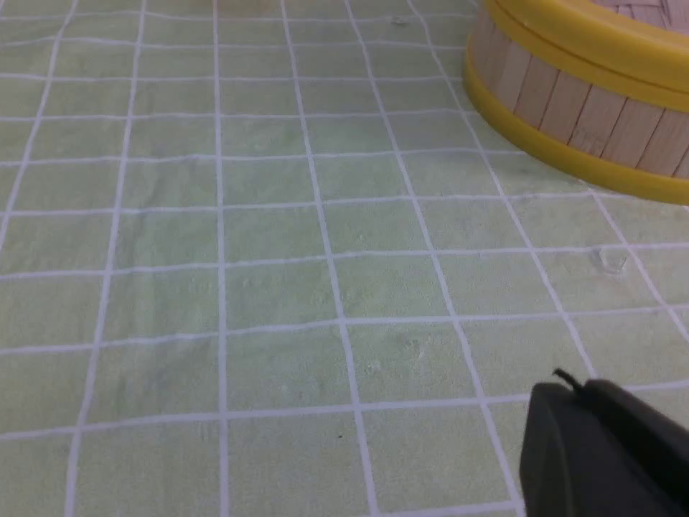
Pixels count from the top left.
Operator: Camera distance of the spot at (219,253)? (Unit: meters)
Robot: 0.287 m
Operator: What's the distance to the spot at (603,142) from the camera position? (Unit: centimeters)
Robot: 34.0 cm
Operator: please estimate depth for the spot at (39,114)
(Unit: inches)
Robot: 13.7 in
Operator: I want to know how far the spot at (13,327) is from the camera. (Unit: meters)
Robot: 0.245 m
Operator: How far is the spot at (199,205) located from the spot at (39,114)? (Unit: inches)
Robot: 4.6 in
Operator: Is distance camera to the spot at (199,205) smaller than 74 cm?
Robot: yep
